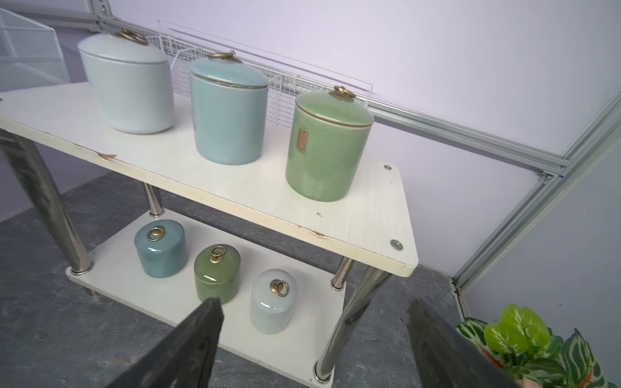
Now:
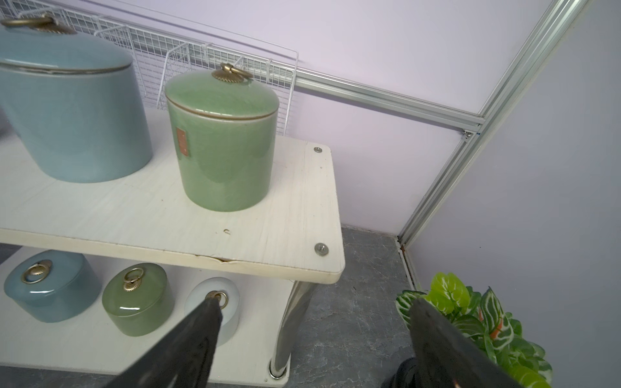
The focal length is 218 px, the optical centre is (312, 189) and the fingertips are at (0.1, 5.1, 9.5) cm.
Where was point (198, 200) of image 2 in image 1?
[297, 188]
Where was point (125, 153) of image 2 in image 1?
[248, 148]
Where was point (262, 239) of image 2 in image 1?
[346, 226]
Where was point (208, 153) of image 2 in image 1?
[320, 149]
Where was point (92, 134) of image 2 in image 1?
[237, 130]
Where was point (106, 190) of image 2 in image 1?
[235, 171]
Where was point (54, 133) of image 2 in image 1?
[217, 126]
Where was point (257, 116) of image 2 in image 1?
[361, 125]
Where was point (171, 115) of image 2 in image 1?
[297, 119]
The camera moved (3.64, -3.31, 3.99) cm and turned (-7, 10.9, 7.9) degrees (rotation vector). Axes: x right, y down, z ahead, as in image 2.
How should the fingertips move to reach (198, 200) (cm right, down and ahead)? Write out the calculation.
Match in image 1: (297, 188)
Lens distortion: small
Corrected for the turn = (297, 188) rotated by (7, -10.9, -7.9) degrees = (252, 166)
Shift in x = 252 − 198 = 54 px
Pixels from centre = 252 − 312 = -60 px
Depth = (focal length × move right − pixels from centre × move ahead) ÷ shift = (218 × 3.64 − (-60) × 3.99) ÷ 54 = (793.52 − (-239.4)) ÷ 54 = 1032.92 ÷ 54 = 19.1 cm
Right of the camera = (x − centre x) × depth ÷ focal length = (198 − 312) × 19.1 ÷ 218 = -10.0 cm
Down from the camera = (y − centre y) × depth ÷ focal length = (200 − 189) × 19.1 ÷ 218 = 1.0 cm
From the fingertips = (right, down, depth) − fingertips = (-10.0, 1.0, 19.1) − (0.1, 5.1, 9.5) = (-10.1, -4.1, 9.6) cm
Between the fingers? no
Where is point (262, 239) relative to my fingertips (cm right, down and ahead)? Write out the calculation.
Match in image 1: (346, 226)
Lens distortion: small
Corrected for the turn = (346, 226) rotated by (7, -10.9, -7.9) degrees = (307, 197)
Shift in x = 307 − 262 = 45 px
Pixels from centre = 307 − 312 = -5 px
Depth = (focal length × move right − pixels from centre × move ahead) ÷ shift = (218 × 3.64 − (-5) × 3.99) ÷ 45 = (793.52 − (-19.95)) ÷ 45 = 813.47 ÷ 45 = 18.1 cm
Right of the camera ≈ -4.1 cm
Down from the camera ≈ 3.9 cm
From the fingertips = (right, down, depth) − fingertips = (-4.1, 3.9, 18.1) − (0.1, 5.1, 9.5) = (-4.2, -1.2, 8.6) cm
Between the fingers? no
